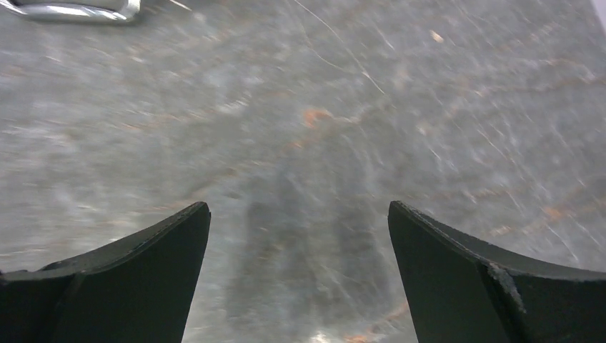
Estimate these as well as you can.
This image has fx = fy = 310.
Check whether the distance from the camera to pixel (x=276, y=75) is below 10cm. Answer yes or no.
No
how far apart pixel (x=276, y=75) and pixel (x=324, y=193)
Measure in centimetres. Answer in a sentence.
I get 9.5cm.
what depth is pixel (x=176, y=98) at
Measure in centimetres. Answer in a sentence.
The depth is 21.9cm.
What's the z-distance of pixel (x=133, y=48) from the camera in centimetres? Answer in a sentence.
It's about 22.8cm away.
